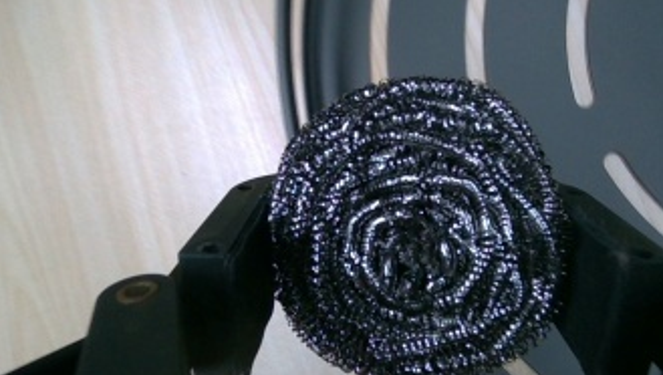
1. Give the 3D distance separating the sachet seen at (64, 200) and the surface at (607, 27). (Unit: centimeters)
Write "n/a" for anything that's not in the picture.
n/a
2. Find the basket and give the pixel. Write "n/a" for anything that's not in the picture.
(639, 63)
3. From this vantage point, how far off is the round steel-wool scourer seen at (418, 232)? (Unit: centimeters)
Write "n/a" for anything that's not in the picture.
Depth: 6.8 centimetres.
